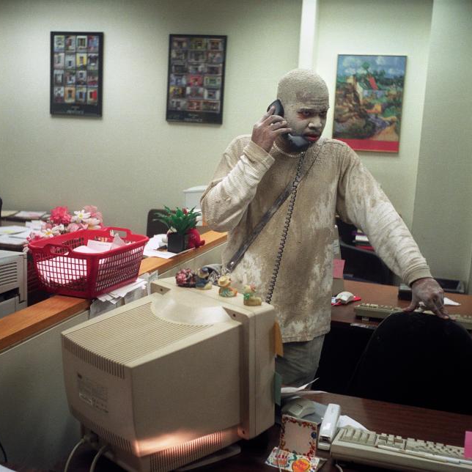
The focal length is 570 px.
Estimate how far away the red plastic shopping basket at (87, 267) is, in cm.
178.5
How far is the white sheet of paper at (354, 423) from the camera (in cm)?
146.0
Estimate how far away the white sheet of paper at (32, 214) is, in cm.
493.6
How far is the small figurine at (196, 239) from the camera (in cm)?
274.7
